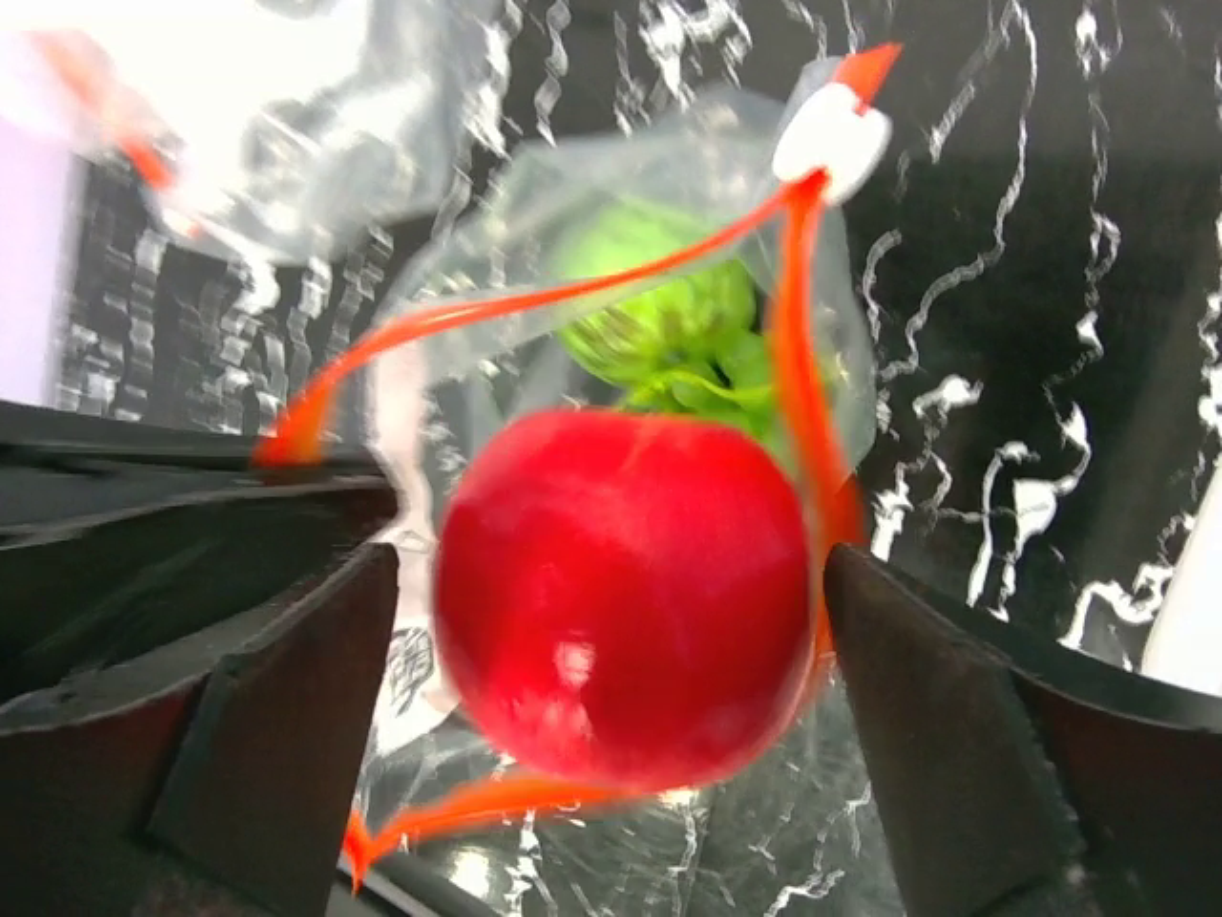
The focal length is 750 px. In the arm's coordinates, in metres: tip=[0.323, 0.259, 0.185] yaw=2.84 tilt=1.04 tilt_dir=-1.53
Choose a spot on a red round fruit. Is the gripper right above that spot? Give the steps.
Red round fruit: at (621, 600)
Going straight down, the gripper lands at: (609, 564)
Gap right in the image ≈ 0.014 m
Gap up in the image ≈ -0.004 m
Image right, in the arm's axes = (cos(yaw), sin(yaw)) = (cos(2.84), sin(2.84)) = (-0.955, 0.297)
Image up, in the arm's axes = (-sin(yaw), cos(yaw)) = (-0.297, -0.955)
Move = gap right · image right + gap up · image up = 0.014 · (-0.955, 0.297) + (-0.004) · (-0.297, -0.955) = (-0.012, 0.008) m
Target = tip + move = (0.323, 0.259) + (-0.012, 0.008) = (0.311, 0.267) m
Length of the move = √((-0.012)² + 0.008²) = 0.014 m
Lined up (within 0.02 m)? 0.014 < 0.02, so yes
